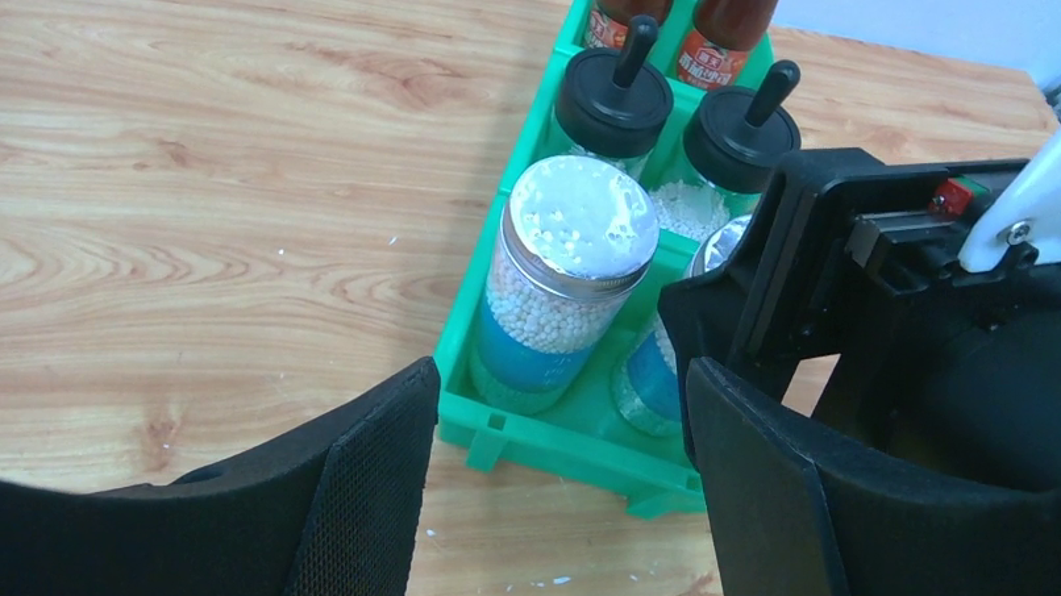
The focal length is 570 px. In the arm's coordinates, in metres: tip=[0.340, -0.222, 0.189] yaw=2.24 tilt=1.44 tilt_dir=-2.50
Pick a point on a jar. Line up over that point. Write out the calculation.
Jar: pixel (579, 226)
Where the gripper would land: (489, 507)
Offset right in the picture ≈ 0.008 m
Offset up in the picture ≈ 0.064 m
Picture right, in the arm's axes = (cos(yaw), sin(yaw)) = (cos(2.24), sin(2.24)) = (-0.620, 0.784)
Picture up, in the arm's axes = (-sin(yaw), cos(yaw)) = (-0.784, -0.620)
Move = offset right × picture right + offset up × picture up = 0.008 × (-0.620, 0.784) + 0.064 × (-0.784, -0.620) = (-0.055, -0.033) m
New position = tip + move = (0.340, -0.222) + (-0.055, -0.033) = (0.285, -0.255) m
Distance to move = √((-0.055)² + (-0.033)²) = 0.064 m
Lined up before the move (within 0.02 m)? 0.064 ≥ 0.02, so no
